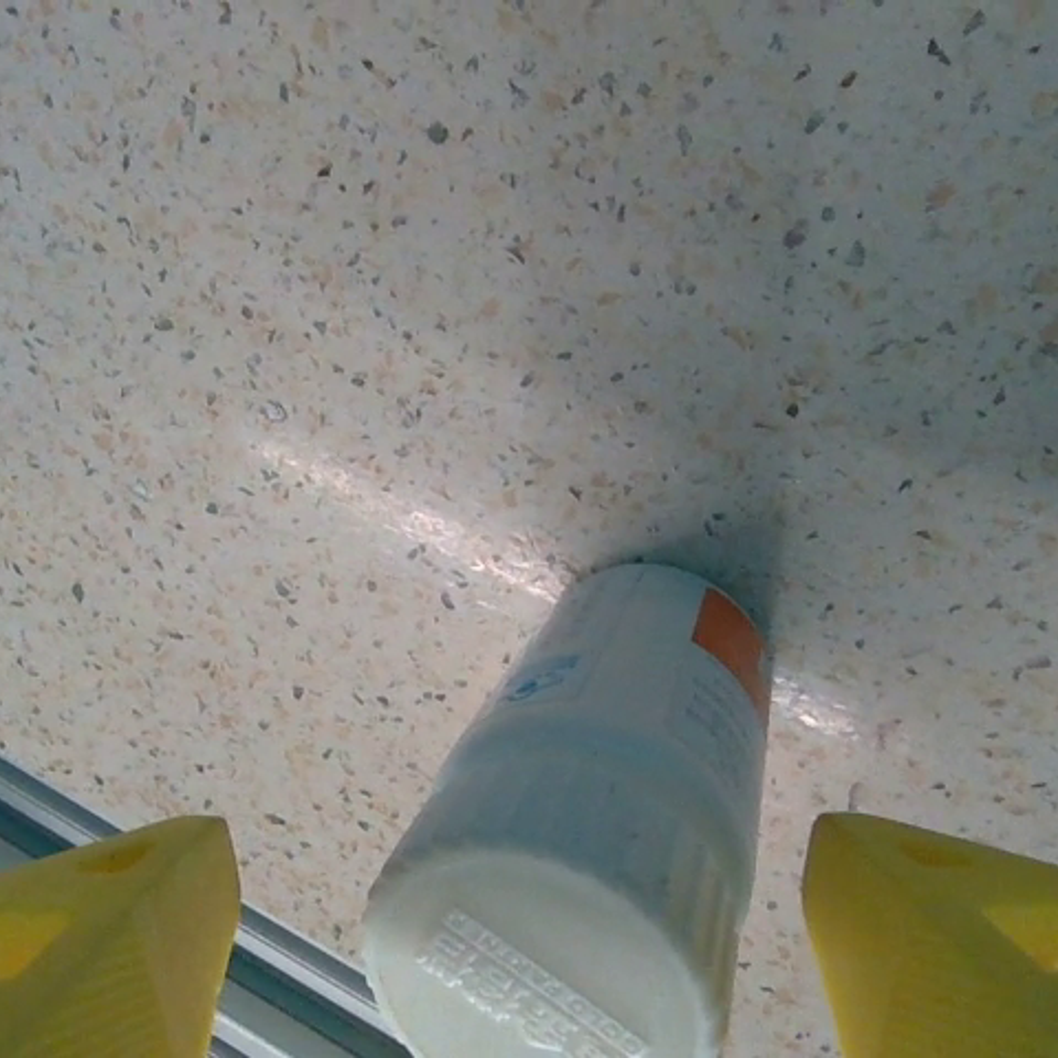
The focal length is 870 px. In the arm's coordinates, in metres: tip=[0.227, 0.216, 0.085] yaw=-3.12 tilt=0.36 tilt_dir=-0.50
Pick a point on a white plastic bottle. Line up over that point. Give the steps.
White plastic bottle: at (558, 904)
Spot straight below the gripper: (518, 858)
Error right in the image ≈ 0.005 m
Error up in the image ≈ -0.004 m
Image right, in the arm's axes = (cos(yaw), sin(yaw)) = (cos(-3.12), sin(-3.12)) = (-1.000, -0.022)
Image up, in the arm's axes = (-sin(yaw), cos(yaw)) = (0.022, -1.000)
Move = error right · image right + error up · image up = 0.005 · (-1.000, -0.022) + (-0.004) · (0.022, -1.000) = (-0.005, 0.004) m
New position = tip + move = (0.227, 0.216) + (-0.005, 0.004) = (0.222, 0.220) m
Distance to move = √((-0.005)² + 0.004²) = 0.006 m
Lined up already (within 0.02 m)? 0.006 < 0.02, so yes
